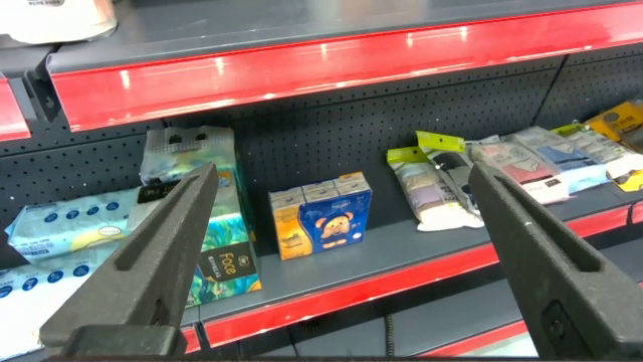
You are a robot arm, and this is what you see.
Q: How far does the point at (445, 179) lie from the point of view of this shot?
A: Estimated at 667 mm.
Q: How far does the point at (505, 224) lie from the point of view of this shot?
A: Estimated at 107 mm.
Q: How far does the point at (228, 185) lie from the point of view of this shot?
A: Estimated at 449 mm.
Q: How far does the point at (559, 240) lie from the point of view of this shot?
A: Estimated at 93 mm.
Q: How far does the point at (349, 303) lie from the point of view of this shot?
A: Estimated at 569 mm.
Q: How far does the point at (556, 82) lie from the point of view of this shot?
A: Estimated at 802 mm.
